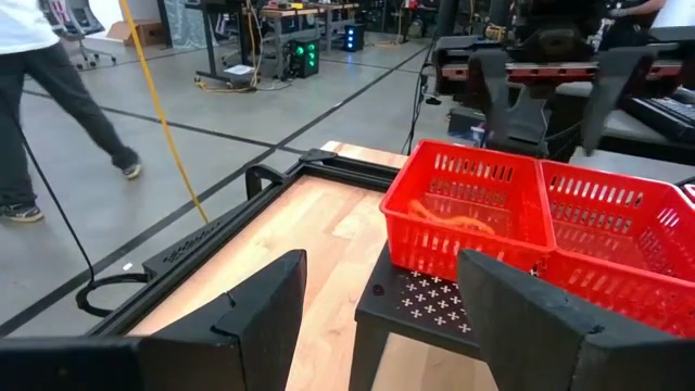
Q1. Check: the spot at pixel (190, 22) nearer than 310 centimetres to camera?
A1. No

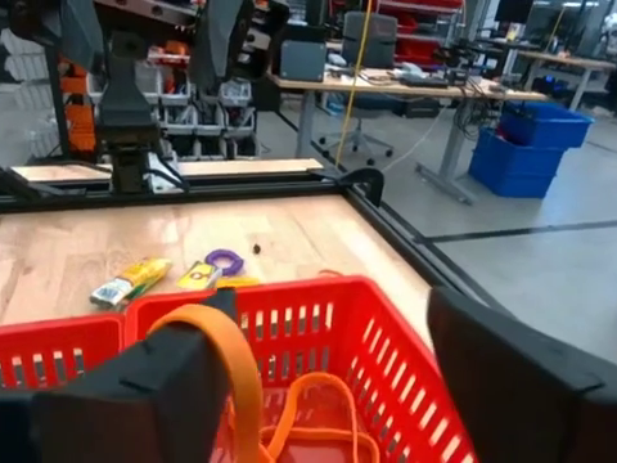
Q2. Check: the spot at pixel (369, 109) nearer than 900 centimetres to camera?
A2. Yes

